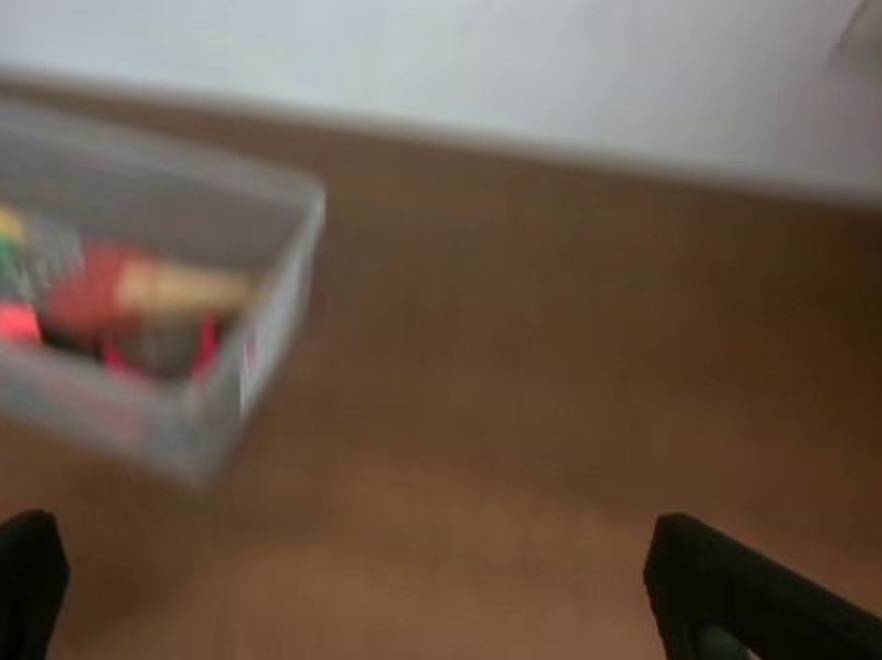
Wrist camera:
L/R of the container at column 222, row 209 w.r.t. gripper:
Left
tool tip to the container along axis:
368mm
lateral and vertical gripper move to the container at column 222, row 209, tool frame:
99mm to the left; 41mm down
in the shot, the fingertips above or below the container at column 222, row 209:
Below
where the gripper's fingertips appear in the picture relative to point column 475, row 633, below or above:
Above
